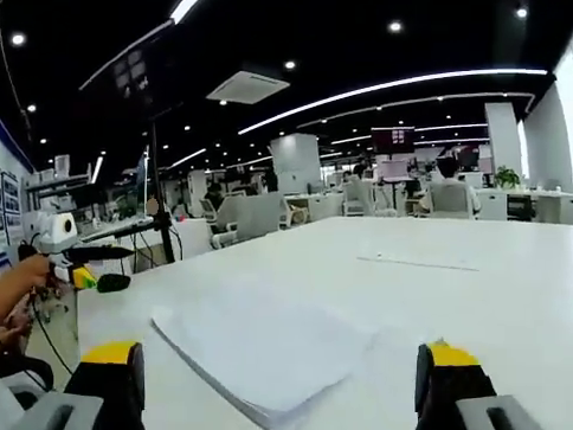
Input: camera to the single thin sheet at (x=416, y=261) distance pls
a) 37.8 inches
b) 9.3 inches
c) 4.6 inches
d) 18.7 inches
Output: d
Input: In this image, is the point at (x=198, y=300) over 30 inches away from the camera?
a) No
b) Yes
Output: a
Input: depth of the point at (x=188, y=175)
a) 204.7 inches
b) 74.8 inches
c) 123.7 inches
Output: a
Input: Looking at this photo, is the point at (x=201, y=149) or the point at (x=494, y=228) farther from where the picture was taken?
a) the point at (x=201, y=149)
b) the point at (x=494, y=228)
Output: a
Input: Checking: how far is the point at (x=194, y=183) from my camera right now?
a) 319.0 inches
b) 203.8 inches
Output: b
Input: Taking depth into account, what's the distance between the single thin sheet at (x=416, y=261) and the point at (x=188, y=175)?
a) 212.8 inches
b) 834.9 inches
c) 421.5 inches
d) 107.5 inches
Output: a
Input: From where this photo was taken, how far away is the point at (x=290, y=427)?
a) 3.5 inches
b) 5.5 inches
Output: b
